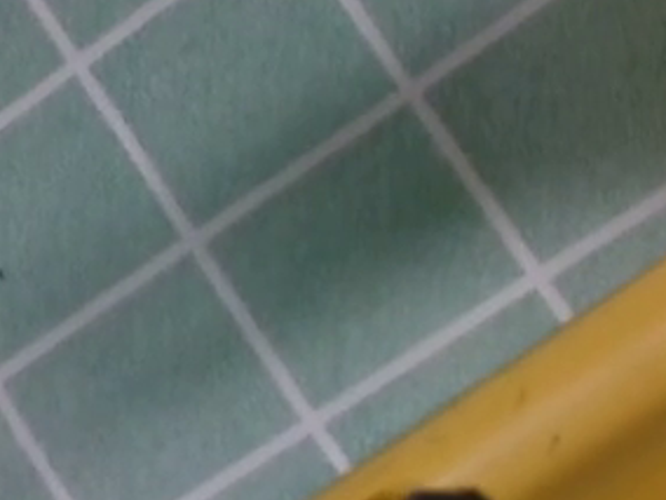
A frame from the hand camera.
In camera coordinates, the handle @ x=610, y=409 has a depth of 20.2 cm.
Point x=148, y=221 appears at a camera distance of 26.4 cm.
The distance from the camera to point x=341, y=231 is 25.8 cm.
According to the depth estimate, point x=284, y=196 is 26.0 cm from the camera.
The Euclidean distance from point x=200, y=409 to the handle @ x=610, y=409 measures 8.9 cm.
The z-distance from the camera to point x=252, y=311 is 26.1 cm.
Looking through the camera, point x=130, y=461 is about 26.6 cm away.
